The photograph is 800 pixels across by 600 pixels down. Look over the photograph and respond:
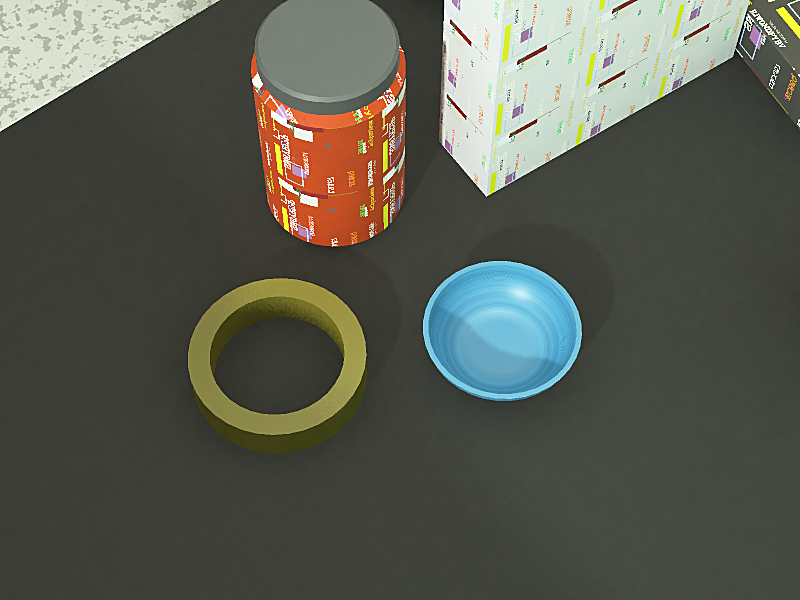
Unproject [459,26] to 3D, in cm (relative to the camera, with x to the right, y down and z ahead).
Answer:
(3.3, -15.3, 83.8)

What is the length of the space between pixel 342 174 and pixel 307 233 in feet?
0.22

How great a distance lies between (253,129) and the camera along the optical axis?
3.132ft

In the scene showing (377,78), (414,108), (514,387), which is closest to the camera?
(377,78)

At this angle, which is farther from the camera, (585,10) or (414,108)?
(414,108)

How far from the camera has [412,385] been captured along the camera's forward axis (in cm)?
86.1

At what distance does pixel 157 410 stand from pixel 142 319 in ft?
0.20

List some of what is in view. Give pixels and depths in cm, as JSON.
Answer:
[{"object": "jar", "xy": [331, 118], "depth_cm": 80.1}]

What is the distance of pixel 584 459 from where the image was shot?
83.7 centimetres

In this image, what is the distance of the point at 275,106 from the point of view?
0.81 metres

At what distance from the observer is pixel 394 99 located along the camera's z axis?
2.670 feet

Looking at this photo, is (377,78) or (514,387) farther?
(514,387)

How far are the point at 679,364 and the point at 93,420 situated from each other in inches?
13.31

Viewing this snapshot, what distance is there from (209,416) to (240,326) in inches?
2.56

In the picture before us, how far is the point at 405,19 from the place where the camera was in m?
1.00

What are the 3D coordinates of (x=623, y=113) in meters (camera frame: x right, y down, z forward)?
(0.142, -0.119, 0.953)

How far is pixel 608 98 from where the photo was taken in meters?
0.93

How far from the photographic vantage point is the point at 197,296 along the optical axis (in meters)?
0.89
